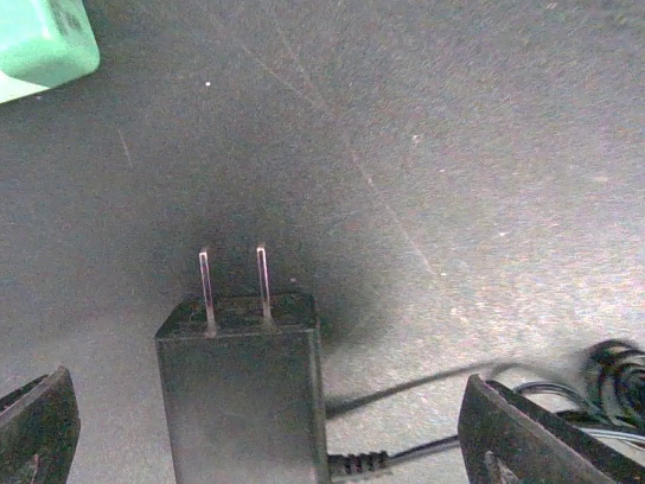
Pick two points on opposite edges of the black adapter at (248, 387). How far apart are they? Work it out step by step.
Actual span ≈ 3.3 cm
Edges: (164, 393), (320, 383)
Apparent span = sqrt((320 - 164)^2 + (393 - 383)^2) = 156 px
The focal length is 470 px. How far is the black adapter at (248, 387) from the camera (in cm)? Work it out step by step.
Depth = focal length * actual span / apparent span = 470 * 3.3 / 156 = 9.9 cm
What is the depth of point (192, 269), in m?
0.12
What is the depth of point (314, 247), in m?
0.12
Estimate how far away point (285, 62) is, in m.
0.11
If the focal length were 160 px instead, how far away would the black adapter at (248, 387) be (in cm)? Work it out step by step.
Depth = focal length * actual span / apparent span = 160 * 3.3 / 156 = 3.4 cm
